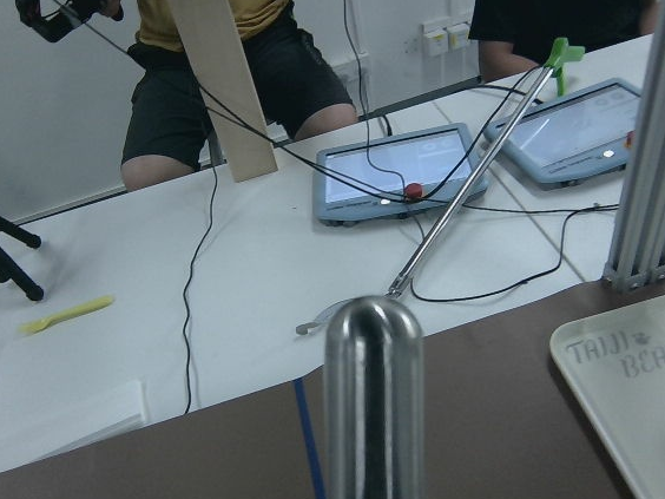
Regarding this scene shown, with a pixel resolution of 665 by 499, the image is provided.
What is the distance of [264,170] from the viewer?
3.730ft

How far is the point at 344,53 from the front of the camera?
7.828 feet

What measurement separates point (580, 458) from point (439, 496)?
0.130 m

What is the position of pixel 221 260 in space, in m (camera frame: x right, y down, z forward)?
(-0.196, 0.019, 0.968)

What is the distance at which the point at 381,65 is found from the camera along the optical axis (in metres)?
2.449

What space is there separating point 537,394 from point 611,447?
8.1cm

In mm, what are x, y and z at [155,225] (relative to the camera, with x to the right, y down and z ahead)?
(-351, -47, 1085)

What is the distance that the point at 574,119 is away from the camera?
1002 millimetres

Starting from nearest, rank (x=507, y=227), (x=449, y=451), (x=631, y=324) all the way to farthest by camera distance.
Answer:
(x=449, y=451)
(x=631, y=324)
(x=507, y=227)

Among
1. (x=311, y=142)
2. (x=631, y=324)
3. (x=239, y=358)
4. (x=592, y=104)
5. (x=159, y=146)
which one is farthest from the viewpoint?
(x=159, y=146)

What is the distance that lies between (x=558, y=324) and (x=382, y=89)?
6.879ft

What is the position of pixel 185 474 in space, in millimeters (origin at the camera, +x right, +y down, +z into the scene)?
(-149, 228, 557)

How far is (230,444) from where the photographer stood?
1.875ft

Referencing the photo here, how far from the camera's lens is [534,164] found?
933 millimetres

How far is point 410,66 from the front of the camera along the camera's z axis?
8.142 ft

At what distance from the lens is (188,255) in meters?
0.995

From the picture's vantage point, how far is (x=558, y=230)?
84.9 cm

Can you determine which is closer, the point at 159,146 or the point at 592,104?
the point at 592,104

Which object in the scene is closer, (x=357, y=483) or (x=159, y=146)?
(x=357, y=483)

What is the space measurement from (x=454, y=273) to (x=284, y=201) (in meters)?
0.383

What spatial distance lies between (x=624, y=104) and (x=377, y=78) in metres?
1.597

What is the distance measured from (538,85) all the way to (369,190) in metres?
0.372

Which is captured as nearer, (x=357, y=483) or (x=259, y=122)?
(x=357, y=483)
